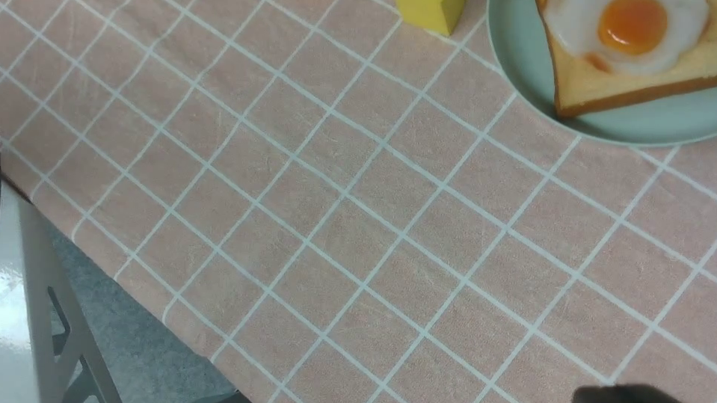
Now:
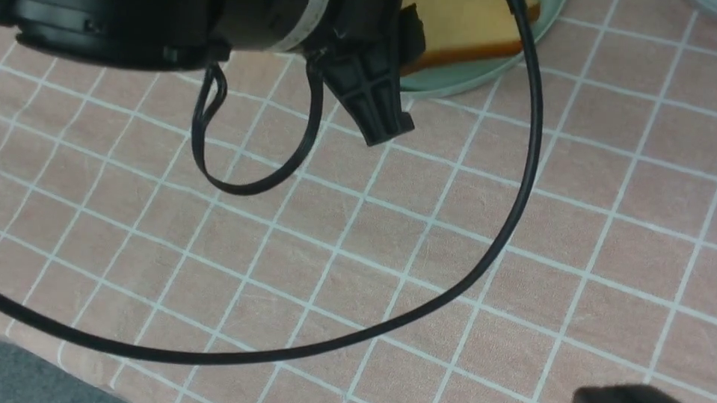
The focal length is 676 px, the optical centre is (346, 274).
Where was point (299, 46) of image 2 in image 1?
moved
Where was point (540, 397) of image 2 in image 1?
out of view
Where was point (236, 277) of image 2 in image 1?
[354, 281]
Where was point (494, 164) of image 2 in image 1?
[663, 229]
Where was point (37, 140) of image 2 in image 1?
[171, 78]
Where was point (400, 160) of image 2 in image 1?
[556, 196]
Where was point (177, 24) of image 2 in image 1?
moved
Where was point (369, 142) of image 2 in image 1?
moved
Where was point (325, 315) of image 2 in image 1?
[440, 348]
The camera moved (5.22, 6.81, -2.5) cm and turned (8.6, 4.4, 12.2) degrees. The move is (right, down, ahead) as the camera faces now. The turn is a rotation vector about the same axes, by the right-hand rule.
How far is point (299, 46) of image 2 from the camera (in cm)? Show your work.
Match in image 1: it moved, so can't triangulate
Estimated depth: about 26.8 cm
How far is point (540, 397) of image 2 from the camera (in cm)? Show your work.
Match in image 1: out of view, so can't triangulate
Estimated depth: about 37.0 cm
